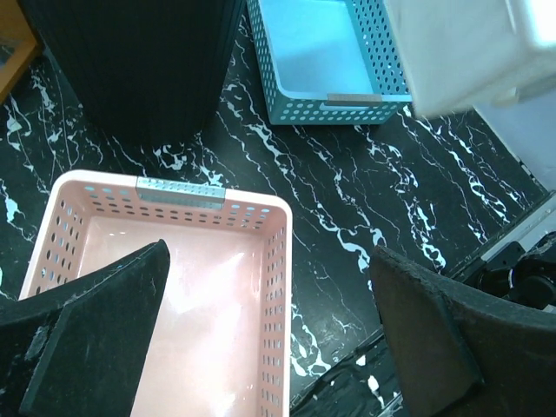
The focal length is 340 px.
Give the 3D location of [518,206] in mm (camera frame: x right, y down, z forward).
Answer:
(411, -8, 561)

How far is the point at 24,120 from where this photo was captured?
41.5 cm

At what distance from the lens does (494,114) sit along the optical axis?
622mm

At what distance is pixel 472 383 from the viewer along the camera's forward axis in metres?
0.073

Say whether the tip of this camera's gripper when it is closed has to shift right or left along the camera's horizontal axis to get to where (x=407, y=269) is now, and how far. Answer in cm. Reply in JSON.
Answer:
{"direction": "right", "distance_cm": 4.6}

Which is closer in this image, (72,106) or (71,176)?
(71,176)

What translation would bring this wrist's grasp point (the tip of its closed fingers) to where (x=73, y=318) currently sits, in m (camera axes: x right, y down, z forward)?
(-0.045, 0.007, -0.070)

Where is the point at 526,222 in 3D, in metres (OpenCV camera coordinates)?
(0.420, 0.020, 0.554)

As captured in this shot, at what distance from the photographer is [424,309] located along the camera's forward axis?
9.6cm

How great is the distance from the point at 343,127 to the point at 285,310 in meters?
0.335

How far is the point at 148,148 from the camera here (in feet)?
1.451

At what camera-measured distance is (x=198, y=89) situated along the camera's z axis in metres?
0.380

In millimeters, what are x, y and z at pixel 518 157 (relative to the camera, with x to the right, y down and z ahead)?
(465, -100, 635)

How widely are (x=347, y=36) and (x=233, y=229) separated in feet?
1.429

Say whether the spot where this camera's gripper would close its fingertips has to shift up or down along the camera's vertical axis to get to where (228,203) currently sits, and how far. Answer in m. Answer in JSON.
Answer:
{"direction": "up", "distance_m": 0.026}

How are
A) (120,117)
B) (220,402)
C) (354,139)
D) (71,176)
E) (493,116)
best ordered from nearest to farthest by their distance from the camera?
1. (71,176)
2. (220,402)
3. (120,117)
4. (354,139)
5. (493,116)

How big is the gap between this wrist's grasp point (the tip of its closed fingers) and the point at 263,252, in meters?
0.237

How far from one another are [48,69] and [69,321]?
0.492m

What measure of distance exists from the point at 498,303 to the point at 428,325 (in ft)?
0.059

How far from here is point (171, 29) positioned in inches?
10.93

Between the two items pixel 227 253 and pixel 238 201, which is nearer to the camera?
pixel 238 201

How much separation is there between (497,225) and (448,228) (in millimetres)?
96

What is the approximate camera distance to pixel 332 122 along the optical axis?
0.509 m

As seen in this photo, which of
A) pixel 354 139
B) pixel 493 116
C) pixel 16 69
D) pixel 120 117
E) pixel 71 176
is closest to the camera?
pixel 71 176

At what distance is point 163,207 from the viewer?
33.0cm

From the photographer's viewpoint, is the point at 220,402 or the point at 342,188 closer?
the point at 220,402

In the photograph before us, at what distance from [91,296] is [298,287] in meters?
0.354
